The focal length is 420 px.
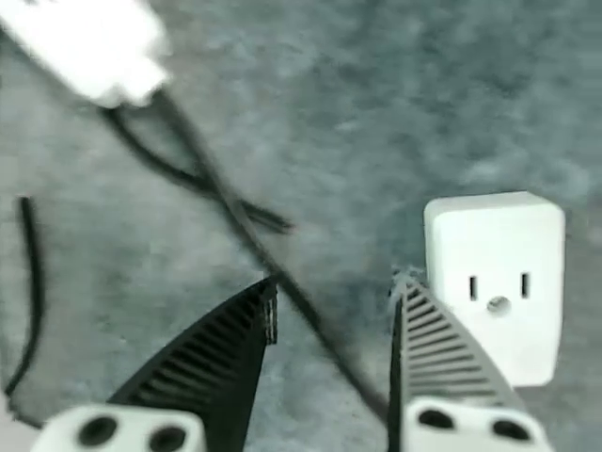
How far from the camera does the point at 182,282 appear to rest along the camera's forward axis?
14.3cm

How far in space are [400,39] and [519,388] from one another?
10.5cm

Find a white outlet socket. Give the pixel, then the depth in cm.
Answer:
(494,282), 10.9 cm

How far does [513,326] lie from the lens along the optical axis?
111 mm

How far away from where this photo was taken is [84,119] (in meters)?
0.14

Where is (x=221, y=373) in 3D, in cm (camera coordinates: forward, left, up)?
(9.1, 1.6, -3.1)

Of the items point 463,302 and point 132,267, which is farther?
point 132,267

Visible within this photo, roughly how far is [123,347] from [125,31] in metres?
0.11

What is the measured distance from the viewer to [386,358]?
133 mm

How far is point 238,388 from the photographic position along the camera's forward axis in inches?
3.60

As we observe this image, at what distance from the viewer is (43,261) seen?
0.15 m

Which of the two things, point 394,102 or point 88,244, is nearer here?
point 394,102

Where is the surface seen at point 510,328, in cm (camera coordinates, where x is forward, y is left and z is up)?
(11.1, -5.5, -2.6)

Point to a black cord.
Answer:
(235, 211)

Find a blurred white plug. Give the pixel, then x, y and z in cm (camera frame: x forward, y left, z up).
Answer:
(94, 46), at (10.5, 5.0, 4.4)

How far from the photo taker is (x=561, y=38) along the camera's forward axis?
0.10m

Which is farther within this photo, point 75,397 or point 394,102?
point 75,397

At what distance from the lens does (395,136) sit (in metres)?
0.12

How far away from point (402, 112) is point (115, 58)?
75mm

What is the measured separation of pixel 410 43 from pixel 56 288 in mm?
143
